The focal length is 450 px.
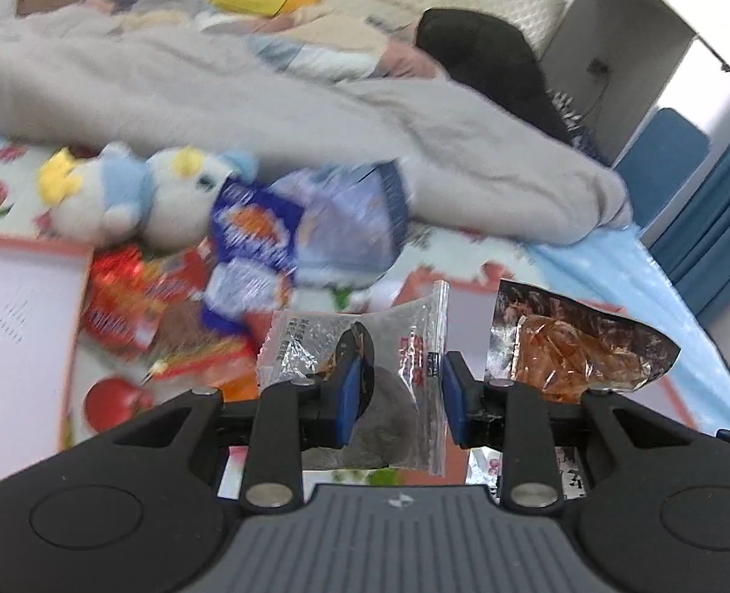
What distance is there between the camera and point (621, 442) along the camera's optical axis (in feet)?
0.229

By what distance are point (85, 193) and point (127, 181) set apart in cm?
5.2

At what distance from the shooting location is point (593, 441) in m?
0.079

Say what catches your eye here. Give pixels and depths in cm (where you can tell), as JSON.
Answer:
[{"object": "clear plastic packet", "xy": [403, 354]}, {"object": "plush toy", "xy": [145, 193], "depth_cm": 43.7}]

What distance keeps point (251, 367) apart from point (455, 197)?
0.475m

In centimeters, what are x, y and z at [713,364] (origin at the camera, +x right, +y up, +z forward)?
(78.2, -17.6, 78.4)

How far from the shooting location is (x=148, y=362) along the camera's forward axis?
1.212 feet

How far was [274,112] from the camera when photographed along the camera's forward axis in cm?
67.0

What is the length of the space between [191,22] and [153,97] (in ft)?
1.605

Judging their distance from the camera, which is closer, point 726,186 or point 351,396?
point 351,396

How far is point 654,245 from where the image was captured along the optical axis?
2.311 meters

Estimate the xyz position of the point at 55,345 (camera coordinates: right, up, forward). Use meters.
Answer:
(-0.298, -0.054, 0.354)

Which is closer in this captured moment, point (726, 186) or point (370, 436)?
point (370, 436)

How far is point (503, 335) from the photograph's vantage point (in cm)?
23.1

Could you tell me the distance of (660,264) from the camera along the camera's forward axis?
226.7 centimetres

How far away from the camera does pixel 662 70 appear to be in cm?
153.0

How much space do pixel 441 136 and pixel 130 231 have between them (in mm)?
639
